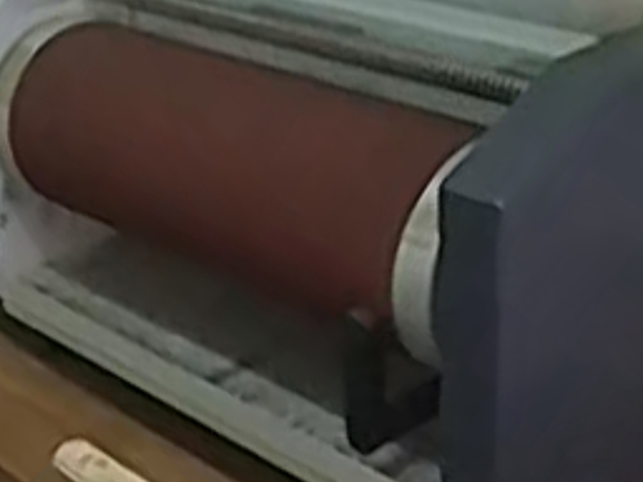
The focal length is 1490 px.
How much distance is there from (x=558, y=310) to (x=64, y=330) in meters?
0.462

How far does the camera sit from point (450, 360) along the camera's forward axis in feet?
2.837

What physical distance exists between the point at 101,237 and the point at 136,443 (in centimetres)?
22.6

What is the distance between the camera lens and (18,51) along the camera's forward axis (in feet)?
3.849

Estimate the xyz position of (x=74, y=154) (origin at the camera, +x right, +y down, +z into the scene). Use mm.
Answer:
(-204, -72, 1220)

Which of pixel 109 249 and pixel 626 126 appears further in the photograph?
pixel 109 249

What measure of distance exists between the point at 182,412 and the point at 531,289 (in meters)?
0.351

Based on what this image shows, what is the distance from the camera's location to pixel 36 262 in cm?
124.7

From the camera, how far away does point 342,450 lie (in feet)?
3.131

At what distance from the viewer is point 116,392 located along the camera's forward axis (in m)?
1.133

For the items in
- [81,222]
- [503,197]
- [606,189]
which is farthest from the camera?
[81,222]

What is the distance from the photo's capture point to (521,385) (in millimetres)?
854

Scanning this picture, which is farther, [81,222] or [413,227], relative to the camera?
[81,222]

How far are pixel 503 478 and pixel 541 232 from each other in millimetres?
146

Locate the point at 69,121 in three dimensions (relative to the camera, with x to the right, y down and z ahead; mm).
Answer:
(-205, -97, 1201)

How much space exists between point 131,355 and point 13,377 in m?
0.114

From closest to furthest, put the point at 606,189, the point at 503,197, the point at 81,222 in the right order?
the point at 503,197
the point at 606,189
the point at 81,222

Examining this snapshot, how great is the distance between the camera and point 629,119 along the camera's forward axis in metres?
0.874

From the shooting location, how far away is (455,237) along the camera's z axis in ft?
2.702

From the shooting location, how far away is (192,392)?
107.9cm

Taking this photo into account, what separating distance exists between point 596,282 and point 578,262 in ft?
0.086

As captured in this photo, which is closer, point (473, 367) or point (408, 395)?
point (473, 367)

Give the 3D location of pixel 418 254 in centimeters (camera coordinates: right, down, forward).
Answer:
(5.4, 0.8, 85.9)
